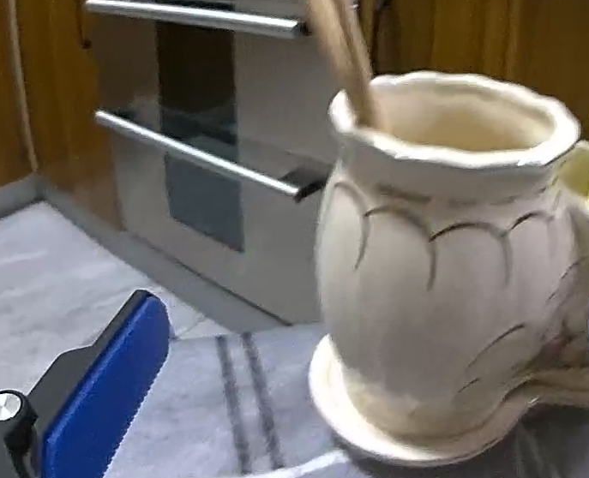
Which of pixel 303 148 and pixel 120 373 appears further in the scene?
pixel 303 148

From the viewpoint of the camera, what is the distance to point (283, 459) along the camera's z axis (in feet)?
0.748

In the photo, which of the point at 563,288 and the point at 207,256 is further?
the point at 207,256

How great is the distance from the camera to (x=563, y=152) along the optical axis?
14.1cm

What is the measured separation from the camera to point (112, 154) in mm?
1036

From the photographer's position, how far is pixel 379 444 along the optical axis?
210mm

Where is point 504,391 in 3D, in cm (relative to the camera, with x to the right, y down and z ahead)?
(8.3, 6.6, 20.1)

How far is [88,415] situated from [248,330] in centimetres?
91.1

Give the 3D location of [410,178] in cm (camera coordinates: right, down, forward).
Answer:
(3.3, -1.7, 14.7)

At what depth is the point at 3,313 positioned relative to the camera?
1.043 m

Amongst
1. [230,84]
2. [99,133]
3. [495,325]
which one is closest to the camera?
[495,325]

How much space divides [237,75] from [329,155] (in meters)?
0.180

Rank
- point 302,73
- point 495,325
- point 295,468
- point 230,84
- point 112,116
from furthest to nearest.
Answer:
point 112,116
point 230,84
point 302,73
point 295,468
point 495,325

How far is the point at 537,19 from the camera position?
426mm

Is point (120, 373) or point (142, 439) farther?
point (142, 439)

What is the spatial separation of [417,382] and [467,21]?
414 millimetres

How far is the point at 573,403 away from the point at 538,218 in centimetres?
12.0

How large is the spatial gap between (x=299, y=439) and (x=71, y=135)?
3.589ft

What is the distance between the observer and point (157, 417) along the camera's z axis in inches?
9.68

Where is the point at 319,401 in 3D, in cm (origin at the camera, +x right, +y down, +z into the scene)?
(0.9, 7.4, 23.1)

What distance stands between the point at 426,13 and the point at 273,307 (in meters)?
0.556

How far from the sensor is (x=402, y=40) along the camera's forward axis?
52.8 centimetres

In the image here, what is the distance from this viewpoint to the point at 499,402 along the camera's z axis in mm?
216
